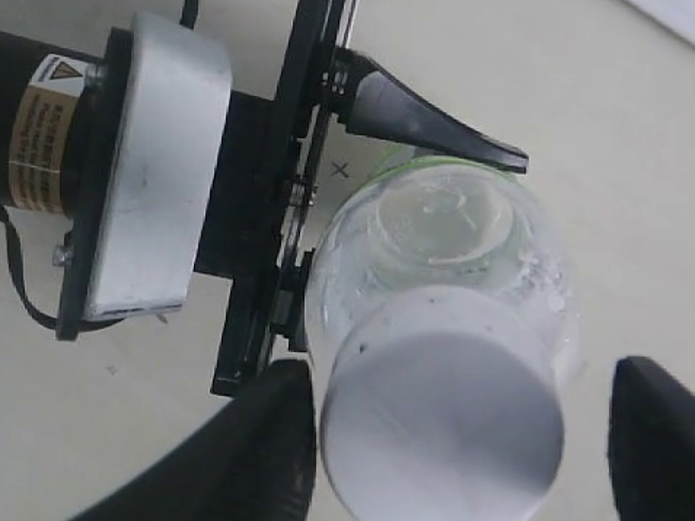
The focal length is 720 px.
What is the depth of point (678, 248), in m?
0.352
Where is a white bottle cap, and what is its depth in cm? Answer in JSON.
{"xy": [440, 428], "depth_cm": 10.2}
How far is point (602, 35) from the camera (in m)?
0.349
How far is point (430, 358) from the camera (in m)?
0.102
